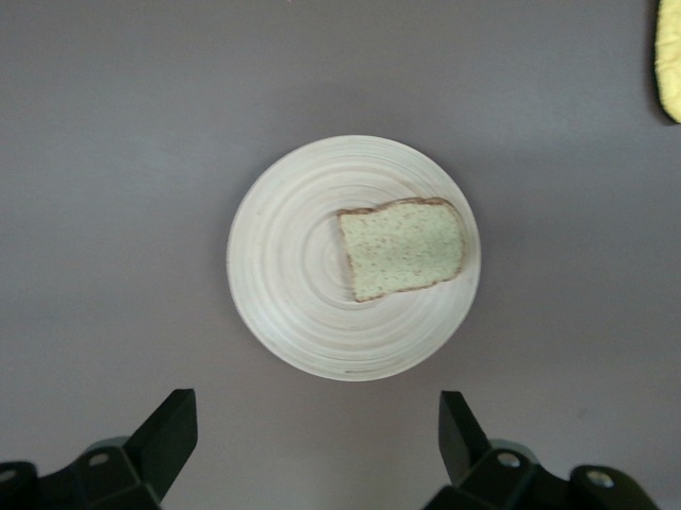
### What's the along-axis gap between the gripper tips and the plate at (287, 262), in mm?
In the gripper's forward direction, the gap from the tips to the plate at (287, 262) measures 355 mm.

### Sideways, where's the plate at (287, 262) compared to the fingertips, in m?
For the fingers to line up with the plate at (287, 262), the hand should shift 0.060 m to the left.

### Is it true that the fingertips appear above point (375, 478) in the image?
Yes.

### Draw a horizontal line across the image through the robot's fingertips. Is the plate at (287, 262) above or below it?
In the image, the plate at (287, 262) is above the robot's fingertips.

